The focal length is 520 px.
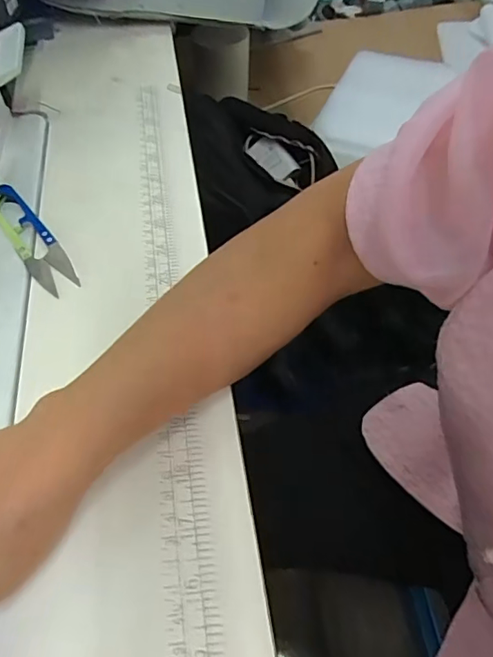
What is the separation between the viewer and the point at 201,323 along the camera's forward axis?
0.259m

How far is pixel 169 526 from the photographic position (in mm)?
256

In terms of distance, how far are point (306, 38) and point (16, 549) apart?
0.881 m

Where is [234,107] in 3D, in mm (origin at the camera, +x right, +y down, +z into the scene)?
(-15, -263, 591)

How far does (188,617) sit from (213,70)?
2.296 ft

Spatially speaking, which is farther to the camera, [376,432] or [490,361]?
[376,432]

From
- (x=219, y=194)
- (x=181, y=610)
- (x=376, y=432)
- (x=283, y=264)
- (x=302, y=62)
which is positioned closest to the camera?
(x=181, y=610)

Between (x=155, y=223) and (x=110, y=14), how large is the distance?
1.024 ft

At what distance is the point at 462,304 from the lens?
252mm

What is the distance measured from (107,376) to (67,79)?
36.2cm

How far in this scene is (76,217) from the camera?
36.4 cm

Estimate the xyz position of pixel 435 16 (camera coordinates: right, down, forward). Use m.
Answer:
(0.341, -0.566, 0.908)

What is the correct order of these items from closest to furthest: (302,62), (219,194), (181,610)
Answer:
(181,610)
(219,194)
(302,62)

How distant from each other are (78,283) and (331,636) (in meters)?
0.745

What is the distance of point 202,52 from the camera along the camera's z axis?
68.7cm

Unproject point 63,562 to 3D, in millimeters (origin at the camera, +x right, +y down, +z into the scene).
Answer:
(-85, 108, 248)

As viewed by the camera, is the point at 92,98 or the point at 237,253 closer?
the point at 237,253

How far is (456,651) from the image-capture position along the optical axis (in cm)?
37.2

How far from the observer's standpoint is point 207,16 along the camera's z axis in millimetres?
509

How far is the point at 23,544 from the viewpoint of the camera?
21.8 centimetres

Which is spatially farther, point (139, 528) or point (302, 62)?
point (302, 62)

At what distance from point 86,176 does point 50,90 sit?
0.135 metres

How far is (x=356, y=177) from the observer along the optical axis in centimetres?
27.5
